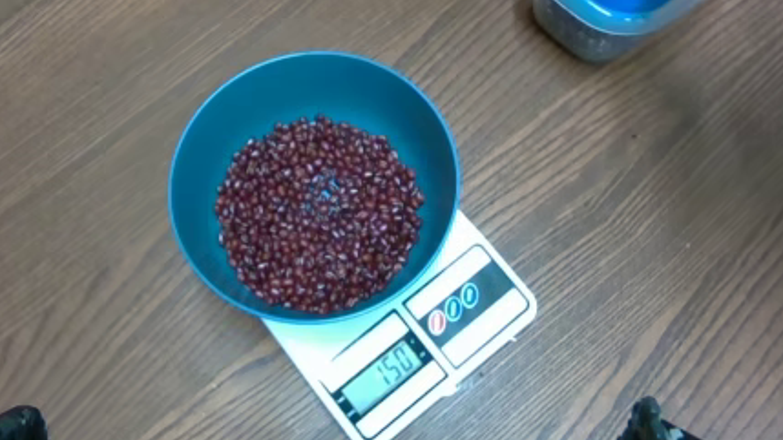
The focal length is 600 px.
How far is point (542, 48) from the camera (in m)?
0.475
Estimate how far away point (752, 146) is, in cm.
43.7
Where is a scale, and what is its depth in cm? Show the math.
Position in the image: (386, 360)
Opposite edges: (315, 389), (497, 252)
Size in pixels = √((497 - 315)² + (389 - 252)²) = 228 px
True size ≈ 15.2 cm
Depth = focal length · true size / size in pixels = 600 · 15.2 / 228 = 40.0 cm
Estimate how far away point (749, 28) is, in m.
0.469
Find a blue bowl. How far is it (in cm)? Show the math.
Position in the image: (300, 84)
Opposite edges: (170, 187), (459, 187)
Size in pixels = 459 - 170 = 289 px
True size ≈ 16.8 cm
Depth = focal length · true size / size in pixels = 600 · 16.8 / 289 = 34.9 cm
